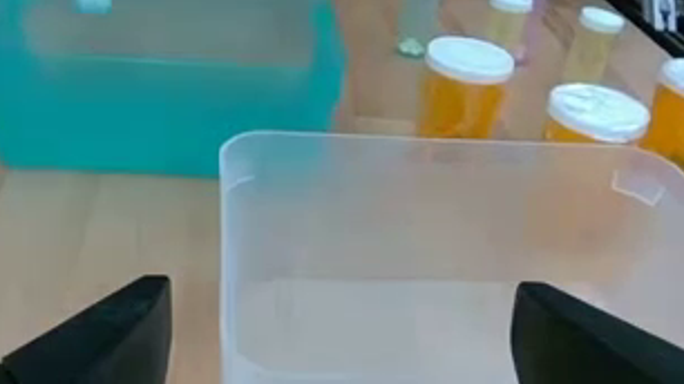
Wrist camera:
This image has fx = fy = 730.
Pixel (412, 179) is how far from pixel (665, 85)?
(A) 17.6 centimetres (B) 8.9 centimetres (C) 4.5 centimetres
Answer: (A)
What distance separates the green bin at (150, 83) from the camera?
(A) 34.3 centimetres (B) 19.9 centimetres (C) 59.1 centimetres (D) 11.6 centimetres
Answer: (A)
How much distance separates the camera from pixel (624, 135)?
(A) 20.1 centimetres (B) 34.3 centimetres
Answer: (B)
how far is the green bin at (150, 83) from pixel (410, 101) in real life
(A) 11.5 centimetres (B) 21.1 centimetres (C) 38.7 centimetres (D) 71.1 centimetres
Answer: (B)
